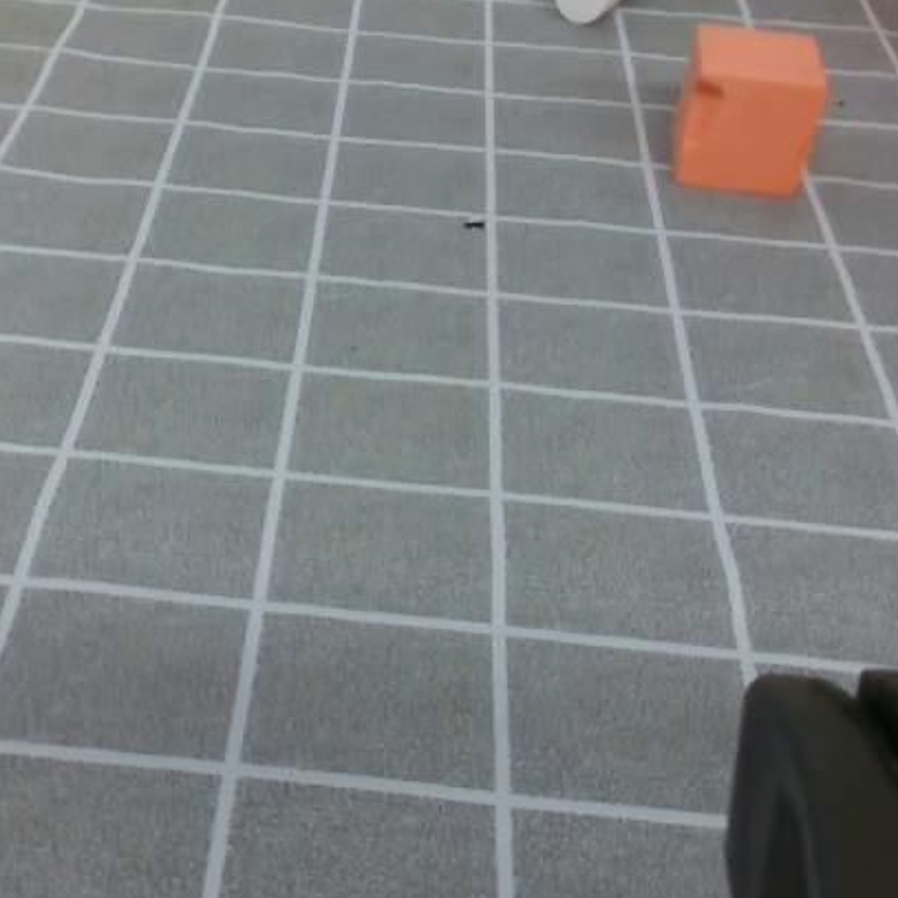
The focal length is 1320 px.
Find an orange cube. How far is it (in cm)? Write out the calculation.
Pixel: (755, 84)
Opposite edges: (740, 191), (760, 31)
Apparent size = sqrt((760 - 740)^2 + (191 - 31)^2) = 161 px
Real size: about 4.9 cm
Distance from the camera = focal length * real size / apparent size = 1320 * 4.9 / 161 = 40.2 cm
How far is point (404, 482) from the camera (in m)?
0.31
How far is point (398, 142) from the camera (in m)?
0.43
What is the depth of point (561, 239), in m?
0.39
